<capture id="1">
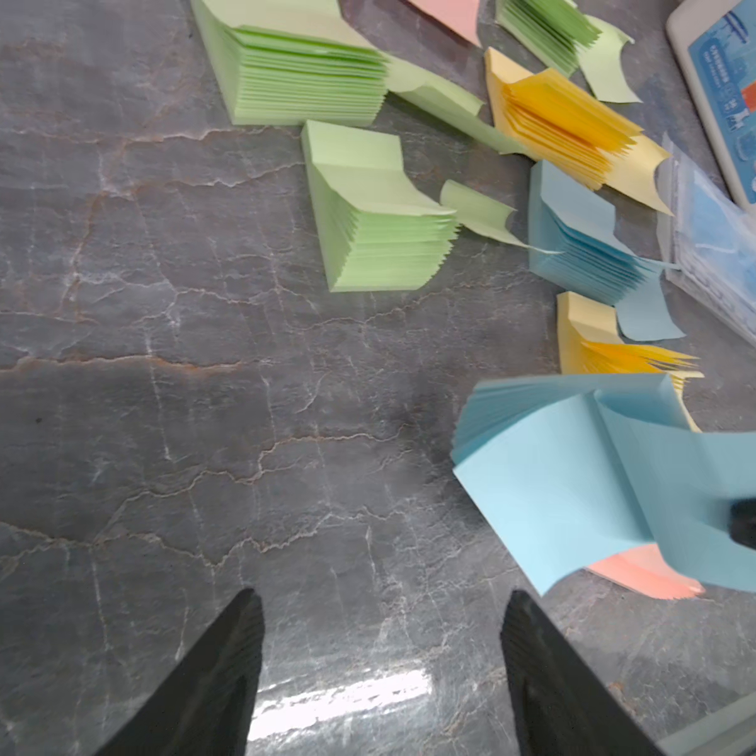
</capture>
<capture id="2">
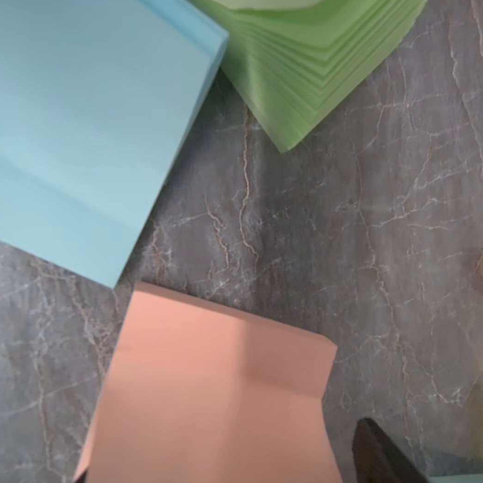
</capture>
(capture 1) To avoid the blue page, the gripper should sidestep left.
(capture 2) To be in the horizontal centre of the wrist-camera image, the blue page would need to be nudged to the right.
